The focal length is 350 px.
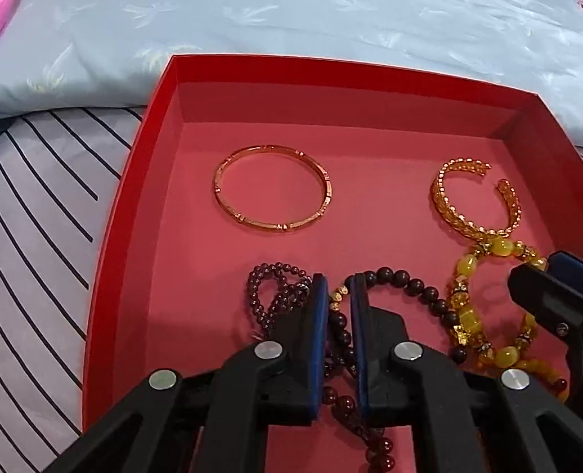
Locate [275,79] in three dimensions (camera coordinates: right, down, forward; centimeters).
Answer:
(-1.0, -8.5, 17.5)

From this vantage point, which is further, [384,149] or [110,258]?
[384,149]

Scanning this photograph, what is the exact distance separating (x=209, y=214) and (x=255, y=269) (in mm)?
39

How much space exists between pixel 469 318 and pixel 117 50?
249 millimetres

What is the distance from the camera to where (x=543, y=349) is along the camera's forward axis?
0.139m

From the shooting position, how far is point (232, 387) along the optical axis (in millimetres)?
71

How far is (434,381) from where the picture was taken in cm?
6.8

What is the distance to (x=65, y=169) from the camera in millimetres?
177

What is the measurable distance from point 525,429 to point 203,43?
23.2 centimetres

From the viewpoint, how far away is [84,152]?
0.183 m

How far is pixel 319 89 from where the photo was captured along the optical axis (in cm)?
18.1

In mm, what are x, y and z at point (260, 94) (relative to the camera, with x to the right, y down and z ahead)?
(-19, -79, 183)

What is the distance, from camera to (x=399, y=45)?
8.39 inches

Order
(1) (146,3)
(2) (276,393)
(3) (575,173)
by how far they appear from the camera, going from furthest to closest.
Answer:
(1) (146,3) > (3) (575,173) > (2) (276,393)

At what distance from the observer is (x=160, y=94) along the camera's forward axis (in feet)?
0.482

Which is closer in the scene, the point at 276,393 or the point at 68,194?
the point at 276,393

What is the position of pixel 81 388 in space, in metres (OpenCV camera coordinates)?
(-0.094, 0.069, 0.122)

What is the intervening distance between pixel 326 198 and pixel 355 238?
2.6 cm

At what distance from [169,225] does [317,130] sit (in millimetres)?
103

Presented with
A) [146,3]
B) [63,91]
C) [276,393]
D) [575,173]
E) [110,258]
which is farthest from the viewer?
[146,3]

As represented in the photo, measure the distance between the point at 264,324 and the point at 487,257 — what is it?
12.2cm

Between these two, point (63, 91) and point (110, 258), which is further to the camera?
point (63, 91)

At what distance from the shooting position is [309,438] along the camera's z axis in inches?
4.76
